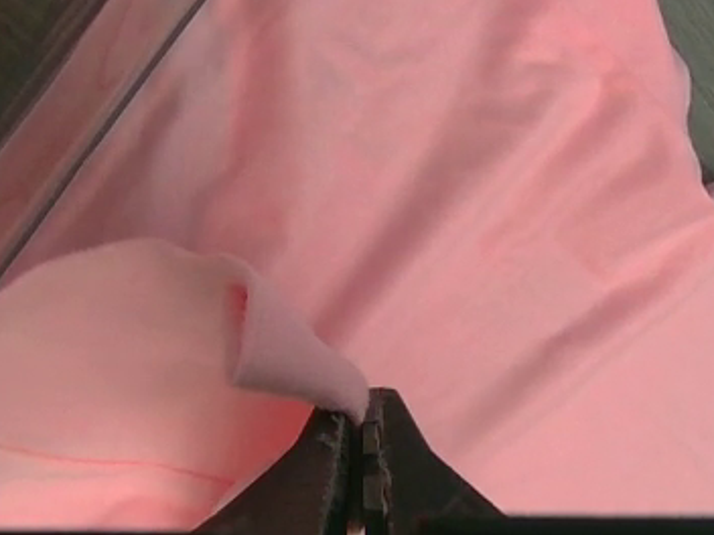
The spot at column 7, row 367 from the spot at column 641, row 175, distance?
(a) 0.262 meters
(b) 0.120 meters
(a) 0.262 meters
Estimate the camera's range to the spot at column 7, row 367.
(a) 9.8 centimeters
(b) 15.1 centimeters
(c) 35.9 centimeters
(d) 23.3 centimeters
(d) 23.3 centimeters
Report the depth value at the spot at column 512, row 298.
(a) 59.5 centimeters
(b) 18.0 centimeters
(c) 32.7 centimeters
(c) 32.7 centimeters
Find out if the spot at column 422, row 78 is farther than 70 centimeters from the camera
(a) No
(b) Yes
(a) No
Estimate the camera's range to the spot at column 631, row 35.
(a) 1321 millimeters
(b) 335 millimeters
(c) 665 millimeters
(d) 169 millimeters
(b) 335 millimeters
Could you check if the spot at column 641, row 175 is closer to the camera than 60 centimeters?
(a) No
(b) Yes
(b) Yes
